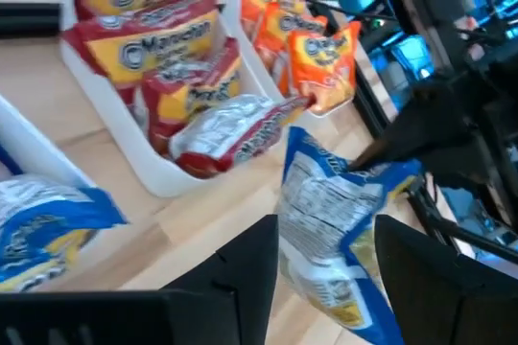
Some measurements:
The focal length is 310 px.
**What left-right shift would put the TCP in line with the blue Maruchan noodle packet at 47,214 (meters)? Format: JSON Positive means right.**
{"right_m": -0.130}

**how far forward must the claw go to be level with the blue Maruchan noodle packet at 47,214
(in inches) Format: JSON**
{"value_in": 1.3}

